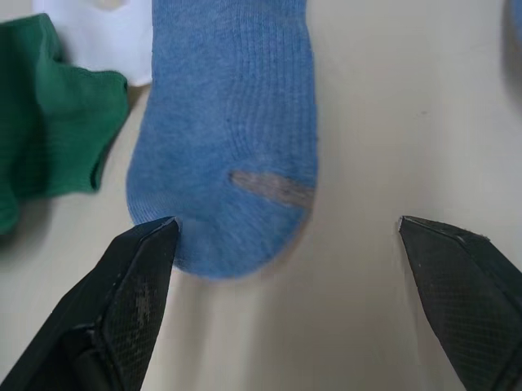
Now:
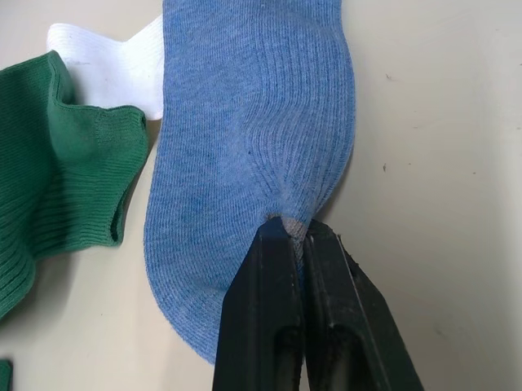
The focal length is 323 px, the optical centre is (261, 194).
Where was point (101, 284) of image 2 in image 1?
[78, 226]
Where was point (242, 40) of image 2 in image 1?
[222, 23]
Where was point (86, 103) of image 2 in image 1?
[74, 63]
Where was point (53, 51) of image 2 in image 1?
[44, 14]
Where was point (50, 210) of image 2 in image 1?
[34, 158]
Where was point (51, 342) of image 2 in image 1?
[29, 275]
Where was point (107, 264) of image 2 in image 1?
[84, 209]
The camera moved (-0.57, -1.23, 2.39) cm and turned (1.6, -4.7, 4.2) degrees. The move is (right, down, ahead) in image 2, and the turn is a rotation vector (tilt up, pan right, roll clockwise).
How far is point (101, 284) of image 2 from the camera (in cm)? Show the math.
In image 1: (78, 226)
Lens distortion: small
Without the rotation = (78, 226) rotated by (-1.6, 4.7, -4.2) degrees = (114, 246)
Shift in y = 246 − 284 = -38 px
Pixels from centre = 246 − 194 = 52 px
Depth = (focal length × move down − pixels from centre × move ahead) ÷ shift = (323 × (-1.23) − 52 × 2.39) ÷ (-38) = (-397.29 − 124.28) ÷ (-38) = -521.57 ÷ (-38) = 13.7 cm
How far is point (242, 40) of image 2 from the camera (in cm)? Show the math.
In image 1: (222, 23)
Lens distortion: small
Without the rotation = (222, 23) rotated by (-1.6, 4.7, -4.2) degrees = (237, 38)
Shift in x = 237 − 242 = -5 px, too small to triangulate
Depth ≈ 12.3 cm
